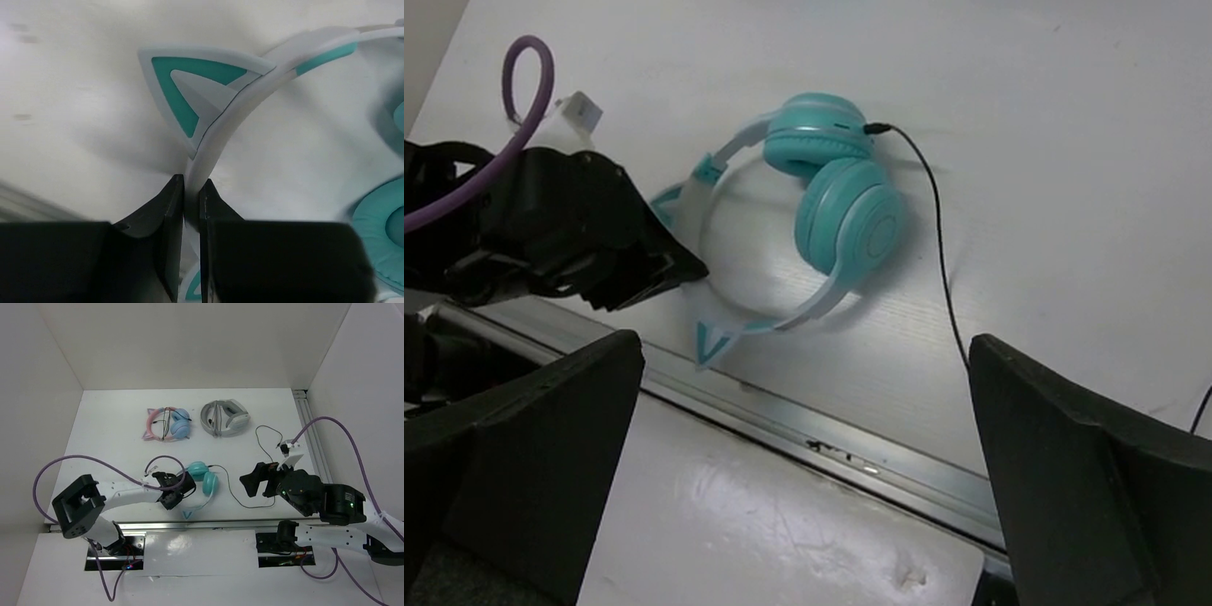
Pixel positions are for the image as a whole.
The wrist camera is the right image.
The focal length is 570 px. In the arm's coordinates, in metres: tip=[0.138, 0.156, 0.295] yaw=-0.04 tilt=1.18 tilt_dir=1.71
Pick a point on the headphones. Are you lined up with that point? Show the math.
Headphones: pixel (836, 204)
Going straight down, the gripper lands at: (976, 399)
Offset right in the image ≈ -0.075 m
Offset up in the image ≈ 0.129 m
Image right, in the arm's axes = (cos(yaw), sin(yaw)) = (cos(-0.04), sin(-0.04)) = (0.999, -0.040)
Image up, in the arm's axes = (-sin(yaw), cos(yaw)) = (0.040, 0.999)
Move = offset right · image right + offset up · image up = -0.075 · (0.999, -0.040) + 0.129 · (0.040, 0.999) = (-0.070, 0.132) m
Target = tip + move = (0.138, 0.156) + (-0.070, 0.132) = (0.068, 0.288) m
Distance to move = √((-0.070)² + 0.132²) = 0.149 m
Lined up (within 0.02 m)? 0.149 ≥ 0.02, so no
